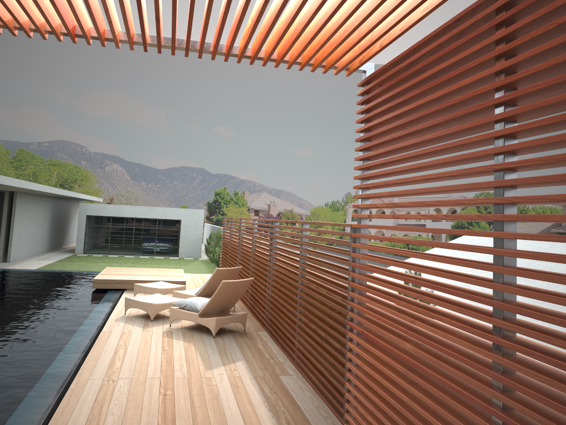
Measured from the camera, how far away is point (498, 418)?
7.99 ft

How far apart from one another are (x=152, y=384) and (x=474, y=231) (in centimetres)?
385

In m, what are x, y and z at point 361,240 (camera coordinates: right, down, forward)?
(0.69, 0.24, 4.33)

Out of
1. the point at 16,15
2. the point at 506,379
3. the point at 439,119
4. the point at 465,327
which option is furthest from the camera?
the point at 16,15

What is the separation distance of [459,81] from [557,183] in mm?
1074

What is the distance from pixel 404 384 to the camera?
11.1 feet

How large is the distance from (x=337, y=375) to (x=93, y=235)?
25.2 metres

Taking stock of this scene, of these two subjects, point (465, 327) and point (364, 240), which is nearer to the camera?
point (465, 327)

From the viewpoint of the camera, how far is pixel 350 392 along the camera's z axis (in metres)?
4.41

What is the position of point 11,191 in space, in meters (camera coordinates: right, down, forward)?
(-11.70, -0.91, 21.20)

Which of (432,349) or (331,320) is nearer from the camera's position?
(432,349)

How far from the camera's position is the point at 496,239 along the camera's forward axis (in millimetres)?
2537

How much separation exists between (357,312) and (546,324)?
20.7 feet

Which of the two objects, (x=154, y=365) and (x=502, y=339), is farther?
(x=154, y=365)

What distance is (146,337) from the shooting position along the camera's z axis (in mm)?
7081

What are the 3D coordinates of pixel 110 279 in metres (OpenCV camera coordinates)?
(-3.79, 1.47, 11.00)

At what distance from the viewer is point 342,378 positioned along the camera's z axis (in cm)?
450

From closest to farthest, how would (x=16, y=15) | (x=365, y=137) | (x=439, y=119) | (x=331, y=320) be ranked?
1. (x=439, y=119)
2. (x=16, y=15)
3. (x=365, y=137)
4. (x=331, y=320)

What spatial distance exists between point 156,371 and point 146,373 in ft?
0.39

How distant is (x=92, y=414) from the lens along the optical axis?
4388 mm

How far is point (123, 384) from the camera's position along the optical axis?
517cm

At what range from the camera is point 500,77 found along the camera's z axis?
252 cm

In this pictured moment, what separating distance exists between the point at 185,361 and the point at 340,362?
221cm
